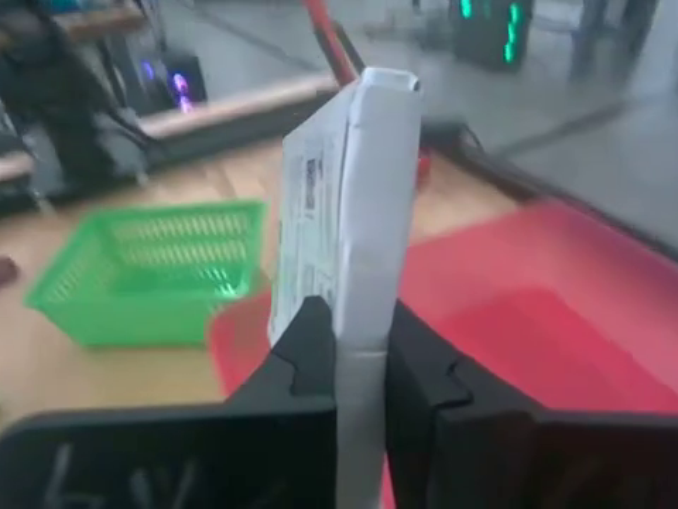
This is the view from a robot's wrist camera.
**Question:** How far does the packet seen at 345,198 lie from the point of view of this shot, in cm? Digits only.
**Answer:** 8.5

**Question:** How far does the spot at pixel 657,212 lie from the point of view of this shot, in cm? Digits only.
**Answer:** 203.2

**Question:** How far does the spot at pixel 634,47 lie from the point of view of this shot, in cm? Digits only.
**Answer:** 334.9

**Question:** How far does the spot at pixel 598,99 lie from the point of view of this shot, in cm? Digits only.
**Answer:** 289.3

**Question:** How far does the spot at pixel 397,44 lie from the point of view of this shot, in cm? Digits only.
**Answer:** 399.0

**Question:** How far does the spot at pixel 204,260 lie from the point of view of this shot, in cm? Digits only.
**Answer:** 38.5

